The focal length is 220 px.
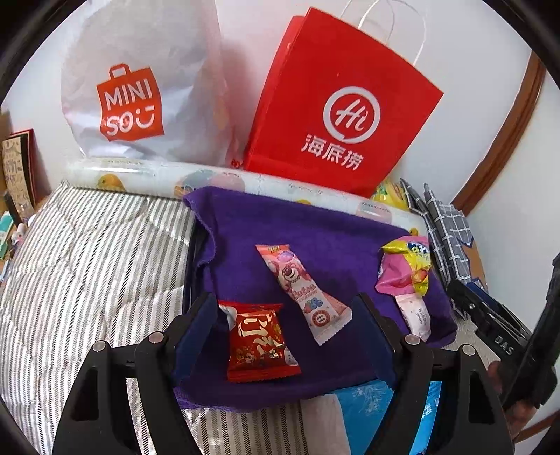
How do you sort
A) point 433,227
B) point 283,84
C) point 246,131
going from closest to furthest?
1. point 283,84
2. point 246,131
3. point 433,227

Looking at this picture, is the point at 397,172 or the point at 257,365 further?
the point at 397,172

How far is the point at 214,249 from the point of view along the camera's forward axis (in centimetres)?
18.5

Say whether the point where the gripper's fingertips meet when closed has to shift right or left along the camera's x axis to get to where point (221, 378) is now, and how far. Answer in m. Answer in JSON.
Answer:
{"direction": "left", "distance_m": 0.044}

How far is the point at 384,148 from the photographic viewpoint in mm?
285

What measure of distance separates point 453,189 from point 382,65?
21.42 inches

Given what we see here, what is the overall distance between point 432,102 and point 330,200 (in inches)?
8.96

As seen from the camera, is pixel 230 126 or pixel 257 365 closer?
pixel 257 365

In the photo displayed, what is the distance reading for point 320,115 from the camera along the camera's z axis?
0.246 meters

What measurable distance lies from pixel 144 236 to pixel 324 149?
256 mm

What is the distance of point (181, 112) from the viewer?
0.183 metres

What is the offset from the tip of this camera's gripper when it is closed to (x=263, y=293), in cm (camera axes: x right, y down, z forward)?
(-2.0, 1.7, 6.7)

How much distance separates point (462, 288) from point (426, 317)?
0.296 ft

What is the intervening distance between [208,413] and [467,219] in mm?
822

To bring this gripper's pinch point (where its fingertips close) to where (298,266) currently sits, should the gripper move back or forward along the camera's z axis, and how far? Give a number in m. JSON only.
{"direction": "forward", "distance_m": 0.072}

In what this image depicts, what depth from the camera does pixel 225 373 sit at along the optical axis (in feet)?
0.426

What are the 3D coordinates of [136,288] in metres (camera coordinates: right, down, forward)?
(-0.132, 0.045, 0.155)

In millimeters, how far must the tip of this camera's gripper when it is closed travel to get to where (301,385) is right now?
70

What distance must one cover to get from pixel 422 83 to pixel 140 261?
1.342 feet

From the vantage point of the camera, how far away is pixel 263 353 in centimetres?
14.1

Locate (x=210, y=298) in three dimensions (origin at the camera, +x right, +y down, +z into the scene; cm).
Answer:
(-3.7, 3.0, 10.1)

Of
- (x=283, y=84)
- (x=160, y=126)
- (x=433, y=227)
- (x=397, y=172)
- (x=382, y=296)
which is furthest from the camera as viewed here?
(x=397, y=172)

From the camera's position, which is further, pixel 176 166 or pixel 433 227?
pixel 433 227

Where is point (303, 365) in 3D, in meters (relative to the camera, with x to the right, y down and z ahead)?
(0.016, 0.107, 0.159)

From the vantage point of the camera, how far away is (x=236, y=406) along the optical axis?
0.332 feet

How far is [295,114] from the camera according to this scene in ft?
0.802

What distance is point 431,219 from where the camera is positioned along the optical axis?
383 mm
